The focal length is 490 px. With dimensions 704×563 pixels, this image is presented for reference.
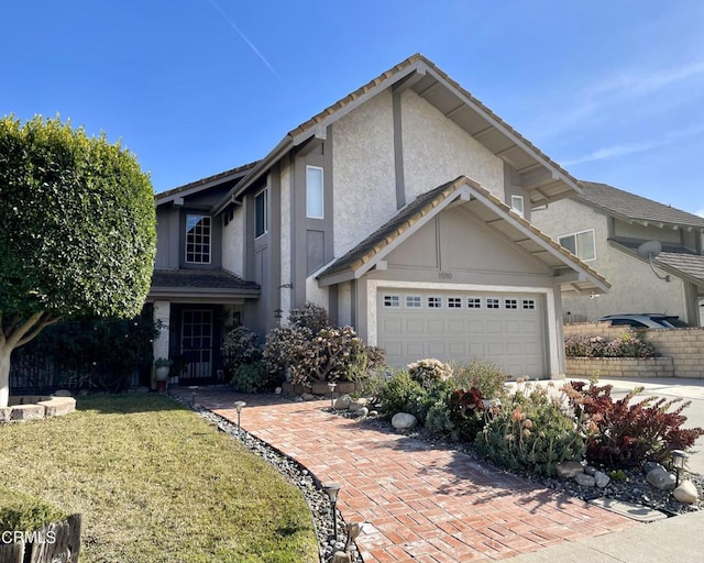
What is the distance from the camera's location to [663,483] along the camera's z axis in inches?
200

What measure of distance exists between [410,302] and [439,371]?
3.48m

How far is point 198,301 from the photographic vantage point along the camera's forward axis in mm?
14281

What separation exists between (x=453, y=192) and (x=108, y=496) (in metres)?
9.81

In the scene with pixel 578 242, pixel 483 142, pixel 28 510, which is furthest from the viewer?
pixel 578 242

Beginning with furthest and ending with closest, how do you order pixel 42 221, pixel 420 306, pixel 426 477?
pixel 420 306
pixel 42 221
pixel 426 477

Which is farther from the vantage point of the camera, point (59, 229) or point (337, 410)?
point (337, 410)

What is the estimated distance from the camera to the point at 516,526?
4.25 meters

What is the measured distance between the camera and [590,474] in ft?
17.7

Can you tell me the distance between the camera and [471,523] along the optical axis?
4.29 m

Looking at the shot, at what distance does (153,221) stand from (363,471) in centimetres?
645

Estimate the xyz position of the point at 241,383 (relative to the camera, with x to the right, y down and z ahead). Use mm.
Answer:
(-2770, 2549, 12312)

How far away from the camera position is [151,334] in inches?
512

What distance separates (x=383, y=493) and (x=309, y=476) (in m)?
0.97

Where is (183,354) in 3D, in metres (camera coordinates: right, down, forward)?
(-5.41, 2.34, 15.74)

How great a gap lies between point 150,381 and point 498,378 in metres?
9.78

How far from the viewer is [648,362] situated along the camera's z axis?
15.8 m

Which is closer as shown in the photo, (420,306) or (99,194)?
(99,194)

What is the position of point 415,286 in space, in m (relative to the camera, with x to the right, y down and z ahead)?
(1.62, 0.13, 12.61)

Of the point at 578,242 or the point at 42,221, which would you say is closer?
the point at 42,221

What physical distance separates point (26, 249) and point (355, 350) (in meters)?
6.61

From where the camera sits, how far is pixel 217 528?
3.99m

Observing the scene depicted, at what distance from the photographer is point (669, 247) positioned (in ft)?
73.4
